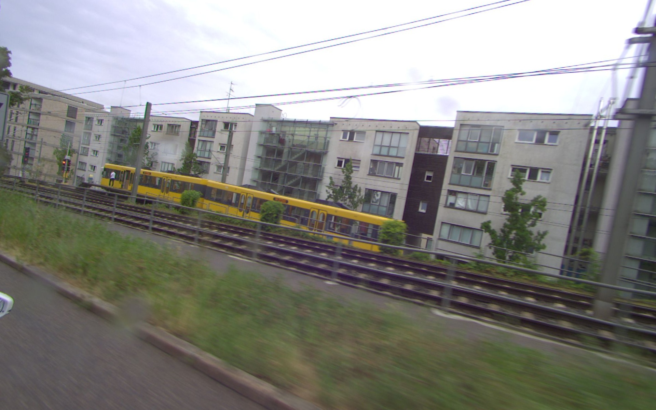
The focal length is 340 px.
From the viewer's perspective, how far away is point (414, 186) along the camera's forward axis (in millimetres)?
31347

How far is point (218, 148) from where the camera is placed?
4396cm

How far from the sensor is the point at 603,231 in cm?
2260

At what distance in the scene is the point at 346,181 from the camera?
1200 inches

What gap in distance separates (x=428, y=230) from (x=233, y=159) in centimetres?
2538

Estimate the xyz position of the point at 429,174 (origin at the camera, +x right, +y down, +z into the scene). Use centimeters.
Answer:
(916, -348, 3087)

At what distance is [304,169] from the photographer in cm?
3584

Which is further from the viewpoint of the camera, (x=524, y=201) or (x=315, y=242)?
(x=524, y=201)

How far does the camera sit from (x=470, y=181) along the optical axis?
1098 inches

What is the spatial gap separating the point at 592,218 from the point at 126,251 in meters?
30.9

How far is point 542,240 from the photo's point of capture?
23.7m

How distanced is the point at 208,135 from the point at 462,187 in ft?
110

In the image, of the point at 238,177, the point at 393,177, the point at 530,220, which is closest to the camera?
the point at 530,220

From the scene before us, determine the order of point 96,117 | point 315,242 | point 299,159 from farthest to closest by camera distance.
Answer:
point 96,117 → point 299,159 → point 315,242

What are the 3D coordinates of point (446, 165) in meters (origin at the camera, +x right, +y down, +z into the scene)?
(10.39, -4.13, 29.96)

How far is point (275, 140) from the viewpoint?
38302 millimetres

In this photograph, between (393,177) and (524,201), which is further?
(393,177)

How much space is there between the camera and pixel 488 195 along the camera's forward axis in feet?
88.9

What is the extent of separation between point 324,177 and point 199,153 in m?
20.8

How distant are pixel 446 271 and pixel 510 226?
42.7ft

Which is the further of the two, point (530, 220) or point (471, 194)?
point (471, 194)

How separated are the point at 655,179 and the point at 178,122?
51547 mm

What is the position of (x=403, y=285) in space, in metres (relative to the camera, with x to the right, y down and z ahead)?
(1.90, 1.75, 8.62)
